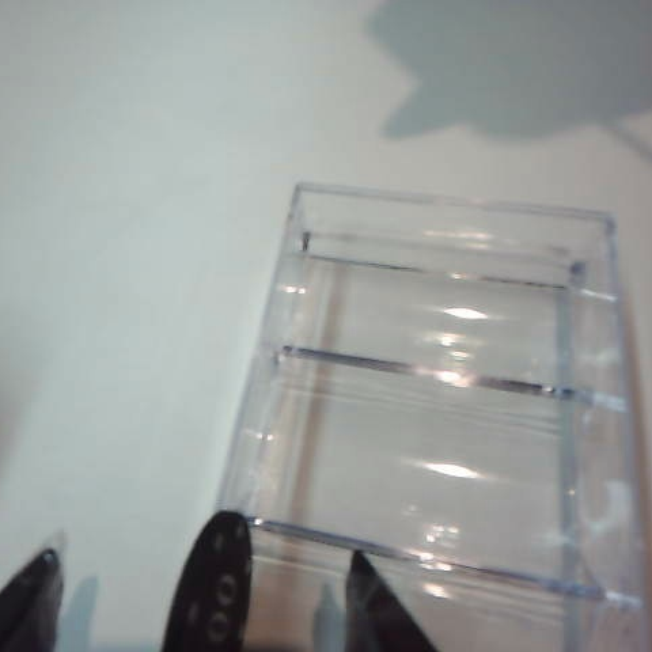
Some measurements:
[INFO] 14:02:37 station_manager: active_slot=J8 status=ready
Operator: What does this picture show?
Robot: A clear plastic container with dividers sits on a pale surface, with dark gripper tips at the bottom edge and a grey shadow at the top right.
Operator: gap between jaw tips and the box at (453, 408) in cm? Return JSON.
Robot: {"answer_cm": 8.0}
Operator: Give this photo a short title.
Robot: Clear divided container on pale surface
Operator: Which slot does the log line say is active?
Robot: The active slot is J8.
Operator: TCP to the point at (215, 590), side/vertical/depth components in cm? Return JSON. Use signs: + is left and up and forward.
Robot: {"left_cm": -0.2, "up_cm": -1.0, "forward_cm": 0.5}
